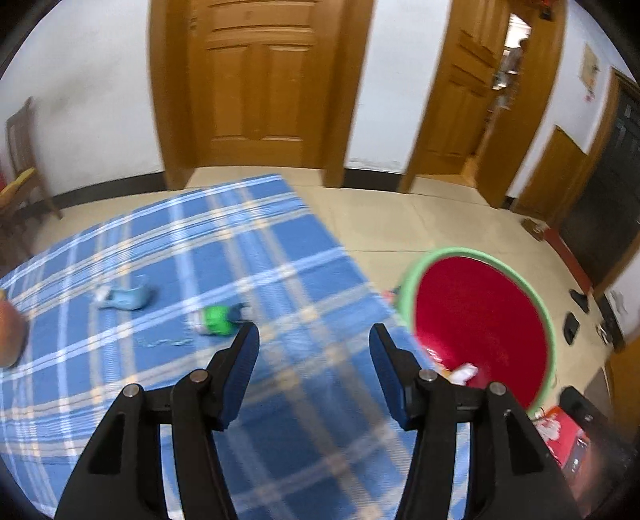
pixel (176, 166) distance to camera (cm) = 107.1
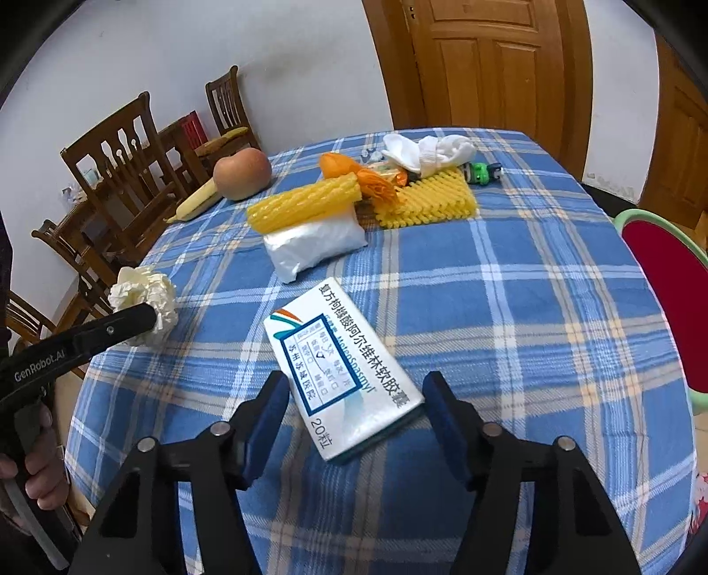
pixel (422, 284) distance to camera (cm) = 16.3
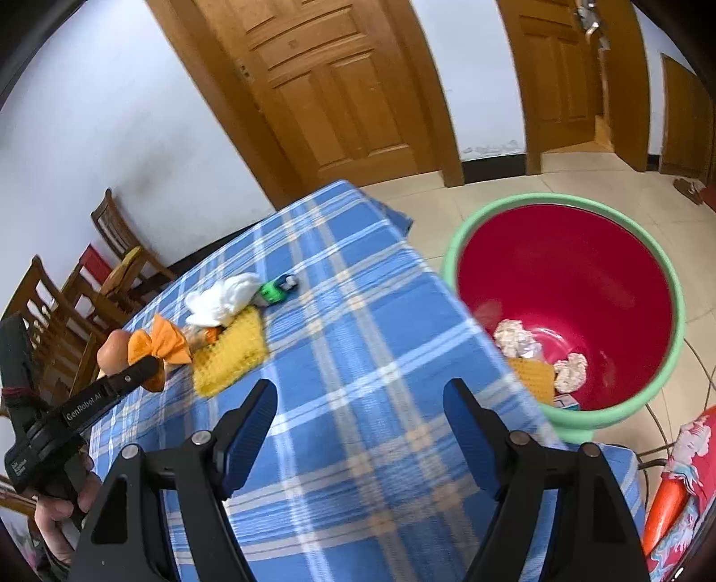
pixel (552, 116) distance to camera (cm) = 97.6
